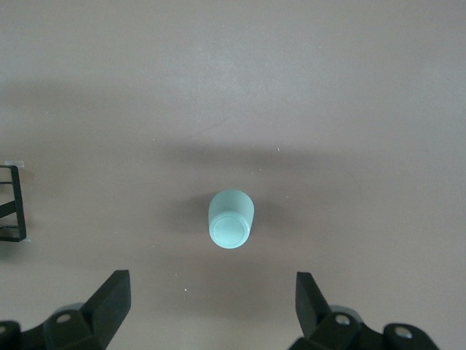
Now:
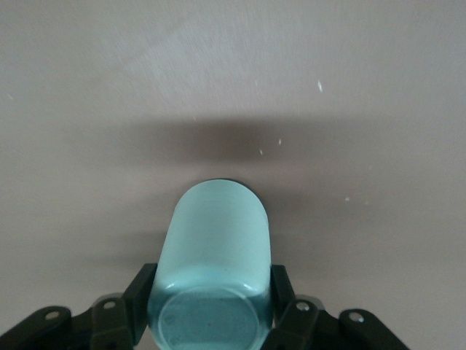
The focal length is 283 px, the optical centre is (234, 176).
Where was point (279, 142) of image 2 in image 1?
[261, 169]
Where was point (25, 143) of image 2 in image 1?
[154, 157]
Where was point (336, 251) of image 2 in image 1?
[282, 220]
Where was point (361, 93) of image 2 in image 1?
[295, 153]
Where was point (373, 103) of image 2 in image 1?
[300, 157]
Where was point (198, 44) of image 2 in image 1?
[232, 127]
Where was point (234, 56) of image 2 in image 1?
[245, 133]
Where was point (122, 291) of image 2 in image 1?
[183, 229]
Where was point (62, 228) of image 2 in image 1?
[161, 196]
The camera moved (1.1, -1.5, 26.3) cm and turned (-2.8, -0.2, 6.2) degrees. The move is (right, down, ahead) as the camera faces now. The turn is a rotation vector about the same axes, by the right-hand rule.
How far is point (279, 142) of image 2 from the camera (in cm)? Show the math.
In image 1: (261, 169)
Lens distortion: small
Without the rotation = (261, 169) rotated by (2.8, 0.2, -6.2) degrees = (260, 152)
Shift in x = 260 - 279 = -19 px
Pixels from centre = 260 - 234 = 26 px
Depth = (focal length · move right - pixels from centre · move ahead) / shift = (283 · 1.1 - 26 · 26.3) / (-19) = (311.3 - 683.8) / (-19) = -372.5 / (-19) = 19.6 cm
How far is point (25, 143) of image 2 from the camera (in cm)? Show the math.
In image 1: (154, 157)
Lens distortion: small
Without the rotation = (154, 157) rotated by (2.8, 0.2, -6.2) degrees = (152, 152)
Shift in x = 152 - 25 = 127 px
Pixels from centre = 152 - 234 = -82 px
Depth = (focal length · move right - pixels from centre · move ahead) / shift = (283 · 1.1 - (-82) · 26.3) / 127 = (311.3 - (-2156.6)) / 127 = 2467.9 / 127 = 19.4 cm
